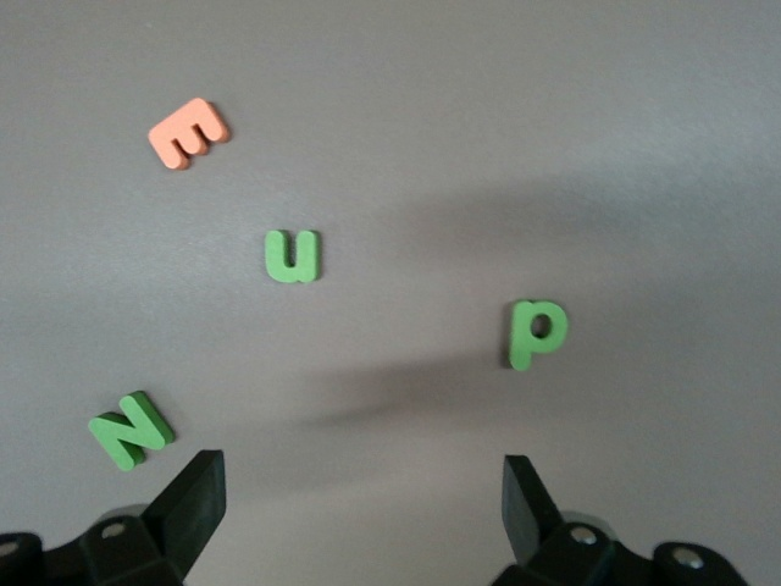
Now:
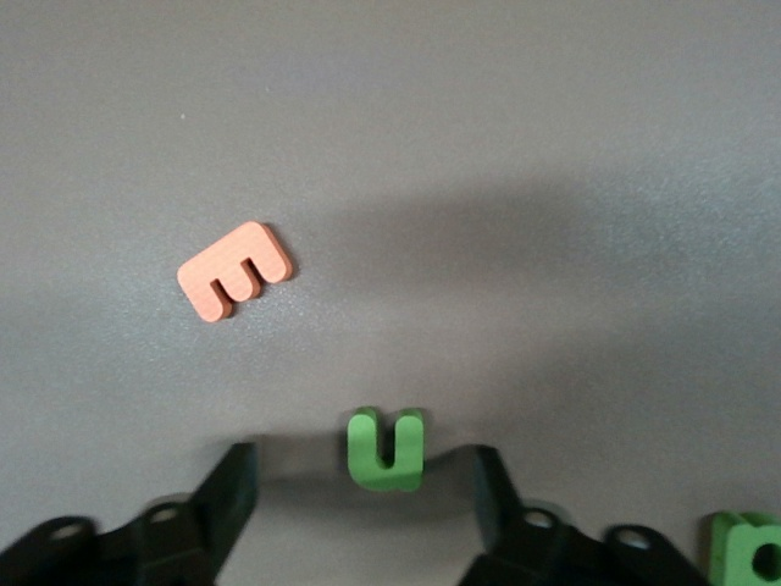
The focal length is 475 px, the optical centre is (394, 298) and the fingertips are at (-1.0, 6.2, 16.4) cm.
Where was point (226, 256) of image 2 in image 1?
[181, 123]
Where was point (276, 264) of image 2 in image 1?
[216, 129]
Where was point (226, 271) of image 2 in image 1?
[181, 133]
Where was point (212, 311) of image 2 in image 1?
[173, 161]
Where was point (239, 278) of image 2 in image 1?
[191, 138]
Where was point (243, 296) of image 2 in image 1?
[194, 150]
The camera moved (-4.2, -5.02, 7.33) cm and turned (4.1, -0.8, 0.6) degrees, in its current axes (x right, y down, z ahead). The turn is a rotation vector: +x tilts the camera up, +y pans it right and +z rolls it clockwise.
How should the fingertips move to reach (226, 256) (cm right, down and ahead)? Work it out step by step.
Same point in image 1: (181, 123)
Lens distortion: small
Without the rotation = (181, 123) rotated by (-4.1, 0.8, -0.6) degrees = (192, 164)
Disparity in y = 164 - 256 = -92 px
Pixels from centre = 164 - 298 = -134 px
Depth = (focal length · move down - pixels from centre · move ahead) / disparity = (475 · (-5.02) - (-134) · 7.33) / (-92) = (-2384.5 - (-982.22)) / (-92) = -1402.28 / (-92) = 15.2 cm
Right of the camera = (x - centre x) · depth / focal length = (226 - 394) · 15.2 / 475 = -5.4 cm
Down from the camera = (y - centre y) · depth / focal length = (256 - 298) · 15.2 / 475 = -1.3 cm
Offset = (right, down, depth) - fingertips = (-5.4, -1.3, 15.2) - (-1.0, 6.2, 16.4) = (-4.4, -7.5, -1.2) cm
Between the fingers? no
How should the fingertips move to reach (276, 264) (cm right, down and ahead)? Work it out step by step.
Same point in image 1: (216, 129)
Lens distortion: small
Without the rotation = (216, 129) rotated by (-4.1, 0.8, -0.6) degrees = (226, 169)
Disparity in y = 169 - 264 = -95 px
Pixels from centre = 169 - 298 = -129 px
Depth = (focal length · move down - pixels from centre · move ahead) / disparity = (475 · (-5.02) - (-129) · 7.33) / (-95) = (-2384.5 - (-945.57)) / (-95) = -1438.93 / (-95) = 15.1 cm
Right of the camera = (x - centre x) · depth / focal length = (276 - 394) · 15.1 / 475 = -3.8 cm
Down from the camera = (y - centre y) · depth / focal length = (264 - 298) · 15.1 / 475 = -1.1 cm
Offset = (right, down, depth) - fingertips = (-3.8, -1.1, 15.1) - (-1.0, 6.2, 16.4) = (-2.8, -7.3, -1.3) cm
Between the fingers? no
